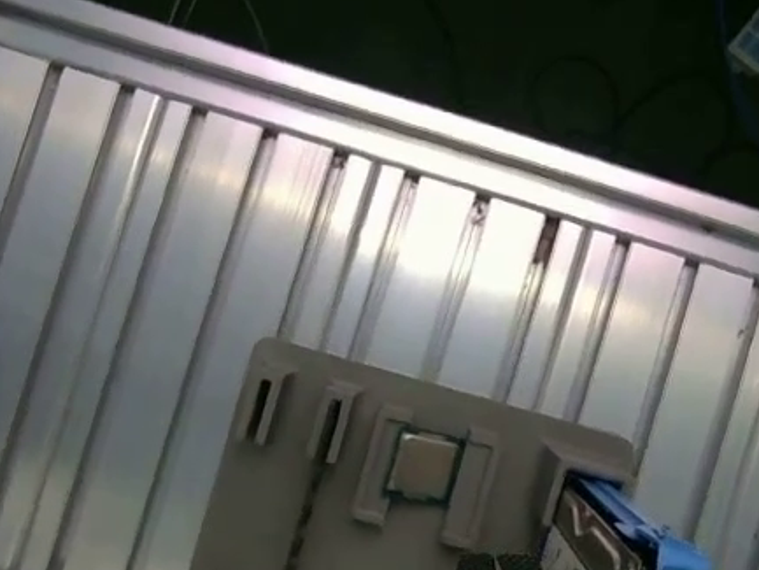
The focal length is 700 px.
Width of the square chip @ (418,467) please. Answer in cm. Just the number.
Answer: 3.2
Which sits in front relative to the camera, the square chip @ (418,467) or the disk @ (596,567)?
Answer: disk
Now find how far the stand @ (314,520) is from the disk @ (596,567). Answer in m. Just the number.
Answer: 0.164
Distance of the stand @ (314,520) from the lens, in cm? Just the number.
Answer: 36.1
